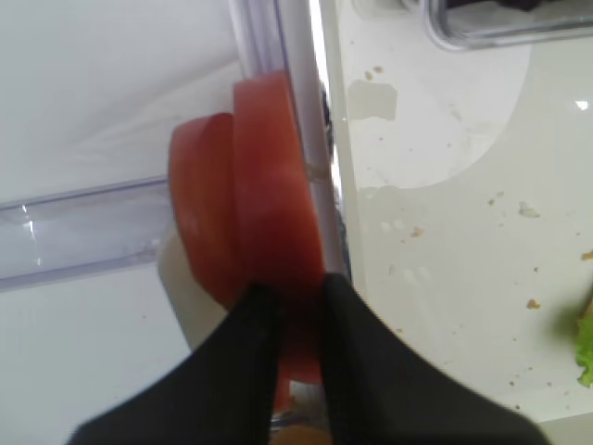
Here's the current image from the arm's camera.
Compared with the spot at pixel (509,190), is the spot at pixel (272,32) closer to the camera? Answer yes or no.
Yes

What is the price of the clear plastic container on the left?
The photo cannot show its price.

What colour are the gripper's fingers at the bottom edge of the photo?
The gripper's fingers are black.

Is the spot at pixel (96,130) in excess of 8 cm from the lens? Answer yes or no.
Yes

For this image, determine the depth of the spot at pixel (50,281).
18.2 cm

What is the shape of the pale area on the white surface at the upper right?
The visible part of the pale area has a curved, rounded outline.

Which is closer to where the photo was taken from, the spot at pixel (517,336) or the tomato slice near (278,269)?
The tomato slice near (278,269)

